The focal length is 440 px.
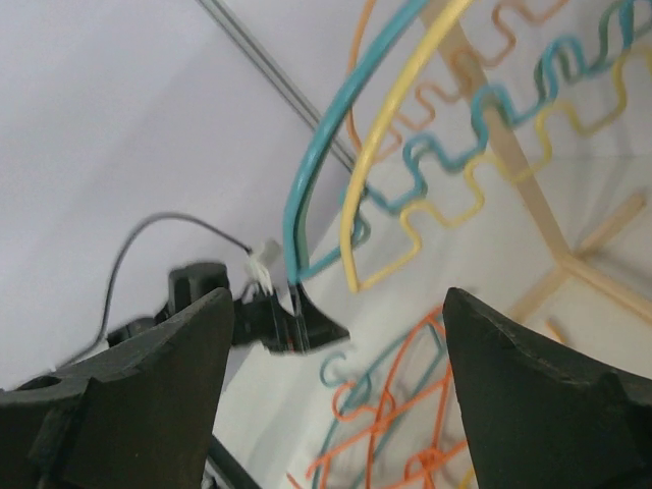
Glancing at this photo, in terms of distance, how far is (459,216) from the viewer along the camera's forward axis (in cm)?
79.4

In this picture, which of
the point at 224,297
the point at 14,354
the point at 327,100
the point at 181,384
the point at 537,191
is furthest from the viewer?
the point at 327,100

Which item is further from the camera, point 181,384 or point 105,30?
point 105,30

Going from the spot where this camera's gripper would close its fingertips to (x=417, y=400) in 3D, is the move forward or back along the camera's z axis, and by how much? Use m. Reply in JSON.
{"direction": "forward", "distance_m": 0.476}

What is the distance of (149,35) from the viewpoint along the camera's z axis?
2.694 ft

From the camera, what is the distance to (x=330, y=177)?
3.667 feet

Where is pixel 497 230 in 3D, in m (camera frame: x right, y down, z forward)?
(0.285, -0.023, 0.717)

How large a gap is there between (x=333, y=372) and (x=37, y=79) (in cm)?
69.2

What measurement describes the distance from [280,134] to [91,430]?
99.2 cm

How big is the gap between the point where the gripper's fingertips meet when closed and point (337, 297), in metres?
0.73

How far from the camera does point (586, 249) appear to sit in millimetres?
585

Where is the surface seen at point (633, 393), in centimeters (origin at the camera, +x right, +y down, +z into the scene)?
(4.5, 2.2, 6.2)

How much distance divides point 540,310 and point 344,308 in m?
0.36

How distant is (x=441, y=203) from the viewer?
0.84m

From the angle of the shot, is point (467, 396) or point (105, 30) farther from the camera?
point (105, 30)

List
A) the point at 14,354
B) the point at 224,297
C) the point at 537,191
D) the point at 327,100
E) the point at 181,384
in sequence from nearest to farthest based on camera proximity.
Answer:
1. the point at 181,384
2. the point at 224,297
3. the point at 537,191
4. the point at 14,354
5. the point at 327,100

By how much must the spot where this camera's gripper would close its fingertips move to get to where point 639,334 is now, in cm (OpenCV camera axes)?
(36.0, 8.8, 34.2)

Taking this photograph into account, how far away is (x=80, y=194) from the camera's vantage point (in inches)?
31.24

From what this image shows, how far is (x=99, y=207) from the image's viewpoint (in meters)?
0.81

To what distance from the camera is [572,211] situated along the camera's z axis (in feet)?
2.13

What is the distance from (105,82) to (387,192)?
58.5 cm

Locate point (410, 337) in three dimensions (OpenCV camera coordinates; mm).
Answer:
(135, 149, 697)

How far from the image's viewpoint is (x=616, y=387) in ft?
0.22

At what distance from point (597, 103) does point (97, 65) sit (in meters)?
0.81

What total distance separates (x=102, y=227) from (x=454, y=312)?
0.82 metres

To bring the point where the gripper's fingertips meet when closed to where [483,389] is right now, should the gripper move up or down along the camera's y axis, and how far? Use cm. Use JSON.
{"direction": "down", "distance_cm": 1.9}

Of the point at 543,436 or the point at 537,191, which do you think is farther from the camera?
the point at 537,191
